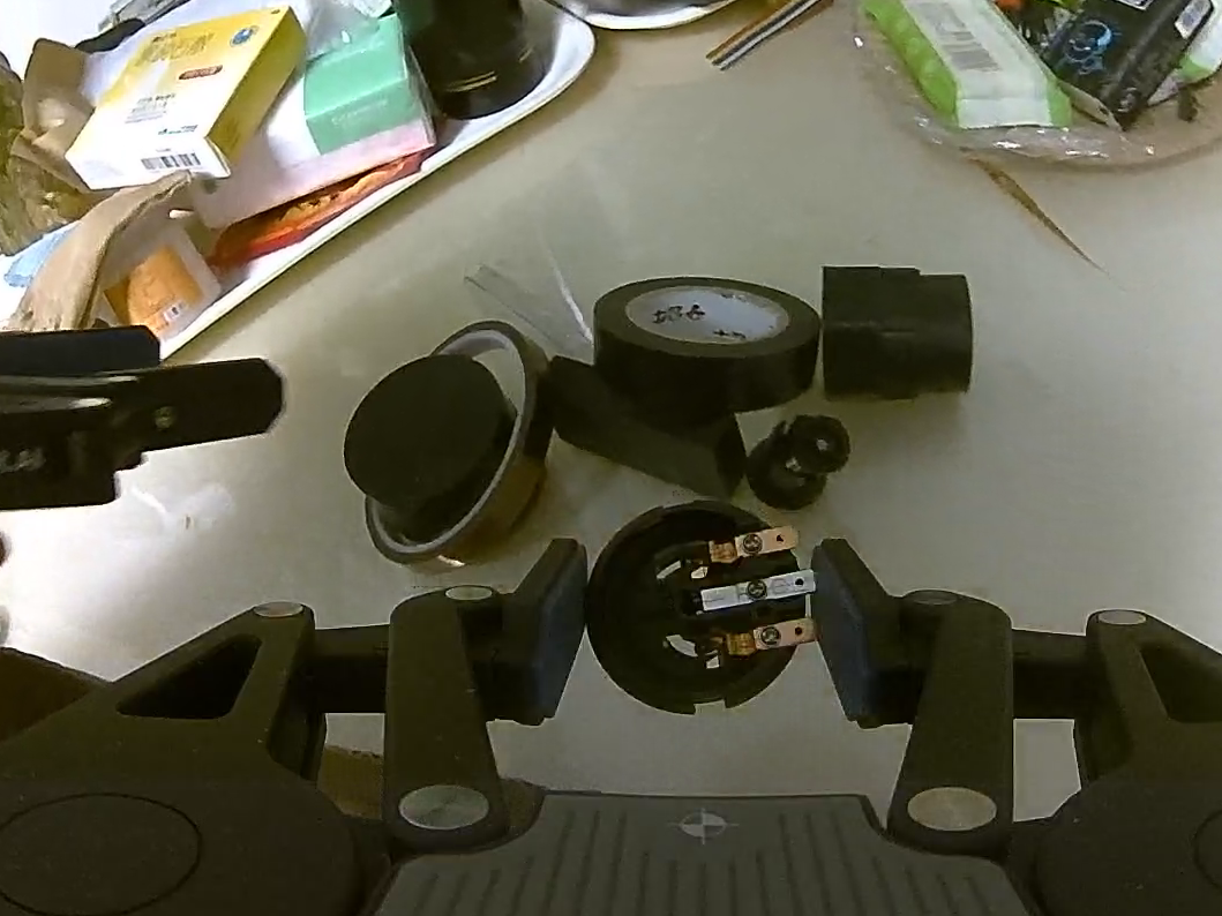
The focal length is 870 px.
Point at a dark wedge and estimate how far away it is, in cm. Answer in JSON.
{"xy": [647, 434], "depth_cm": 26.4}
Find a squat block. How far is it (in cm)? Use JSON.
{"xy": [898, 331], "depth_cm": 25.5}
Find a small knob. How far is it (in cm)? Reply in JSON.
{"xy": [797, 459], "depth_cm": 25.0}
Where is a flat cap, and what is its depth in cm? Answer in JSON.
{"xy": [428, 440], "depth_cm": 26.0}
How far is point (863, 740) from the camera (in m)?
0.218
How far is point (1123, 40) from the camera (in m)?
0.309
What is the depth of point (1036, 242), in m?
0.313
